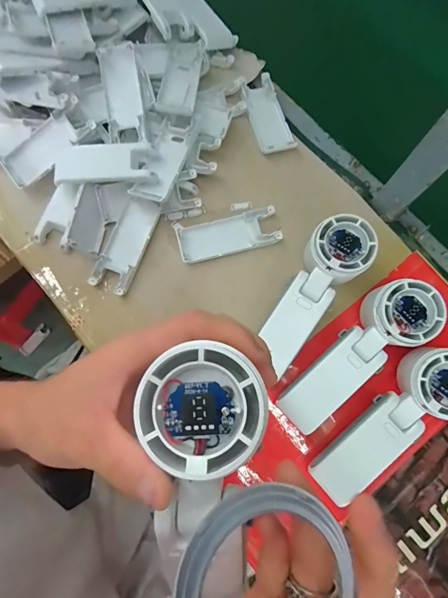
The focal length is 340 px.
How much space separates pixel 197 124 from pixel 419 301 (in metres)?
0.28

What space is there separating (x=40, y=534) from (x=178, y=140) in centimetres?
37.4

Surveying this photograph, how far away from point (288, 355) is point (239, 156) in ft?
0.74

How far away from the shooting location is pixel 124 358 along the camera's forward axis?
0.531 feet

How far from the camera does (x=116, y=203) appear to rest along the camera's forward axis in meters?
0.36

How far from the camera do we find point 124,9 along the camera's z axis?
371 millimetres

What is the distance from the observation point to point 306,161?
377 mm

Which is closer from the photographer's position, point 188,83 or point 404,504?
point 404,504

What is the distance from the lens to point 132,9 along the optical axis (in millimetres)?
377

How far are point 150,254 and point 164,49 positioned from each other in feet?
0.77

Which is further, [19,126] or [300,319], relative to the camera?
[19,126]

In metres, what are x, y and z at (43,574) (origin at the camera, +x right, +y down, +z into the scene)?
(-0.133, 0.202, 0.247)

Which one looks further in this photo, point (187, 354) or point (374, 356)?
point (374, 356)

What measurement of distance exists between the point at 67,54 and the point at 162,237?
210 mm

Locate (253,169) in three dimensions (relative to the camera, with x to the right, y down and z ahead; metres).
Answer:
(0.033, -0.145, 0.377)

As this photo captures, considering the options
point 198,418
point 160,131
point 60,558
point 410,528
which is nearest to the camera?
point 198,418

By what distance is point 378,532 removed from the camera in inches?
4.46

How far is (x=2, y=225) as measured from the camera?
1.215 feet

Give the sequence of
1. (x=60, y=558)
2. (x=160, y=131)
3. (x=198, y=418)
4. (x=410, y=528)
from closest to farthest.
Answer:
(x=198, y=418) < (x=60, y=558) < (x=410, y=528) < (x=160, y=131)

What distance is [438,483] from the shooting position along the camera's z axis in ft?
1.02

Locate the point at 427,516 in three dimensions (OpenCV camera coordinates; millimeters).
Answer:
(185, 197, 305)

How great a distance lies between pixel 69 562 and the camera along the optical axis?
0.28 m

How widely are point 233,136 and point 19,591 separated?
0.43 metres
